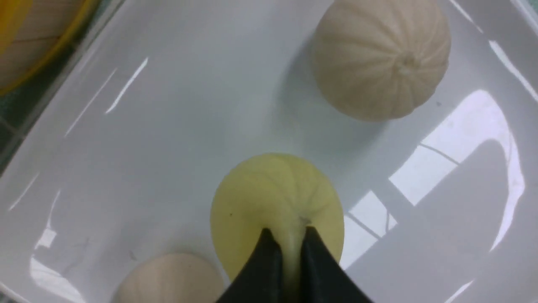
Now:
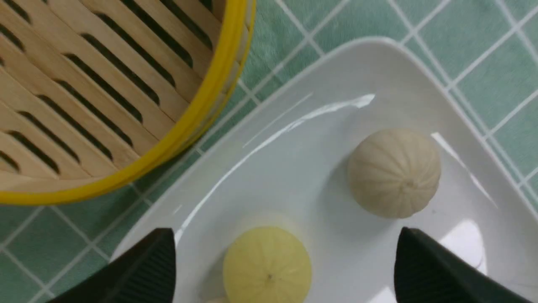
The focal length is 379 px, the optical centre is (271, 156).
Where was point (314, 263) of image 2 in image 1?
hidden
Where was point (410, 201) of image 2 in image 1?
[408, 89]
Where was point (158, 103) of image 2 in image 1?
out of view
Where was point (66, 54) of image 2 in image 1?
out of view
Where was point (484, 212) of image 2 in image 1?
[505, 95]
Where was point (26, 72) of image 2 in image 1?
out of view
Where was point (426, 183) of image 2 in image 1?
[433, 56]
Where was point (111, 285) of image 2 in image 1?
on the gripper
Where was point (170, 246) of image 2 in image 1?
on the gripper
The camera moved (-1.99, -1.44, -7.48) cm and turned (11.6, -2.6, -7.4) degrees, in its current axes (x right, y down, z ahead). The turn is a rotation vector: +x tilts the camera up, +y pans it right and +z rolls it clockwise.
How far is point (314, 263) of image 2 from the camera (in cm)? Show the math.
Match in image 1: hidden, so can't triangulate
Depth ~ 26.0 cm
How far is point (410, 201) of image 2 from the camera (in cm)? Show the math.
Match in image 1: (408, 89)
Lens distortion: small
Without the rotation = (408, 89) rotated by (-11.6, 2.6, 7.4) degrees = (429, 185)
Parallax in x = 429 - 410 = 19 px
Pixels from centre = 429 - 271 = 158 px
Depth = (focal length * move right - pixels from centre * move ahead) / parallax = (379 * (-1.99) - 158 * (-7.48)) / 19 = (-754.21 - (-1181.84)) / 19 = 427.63 / 19 = 22.5 cm
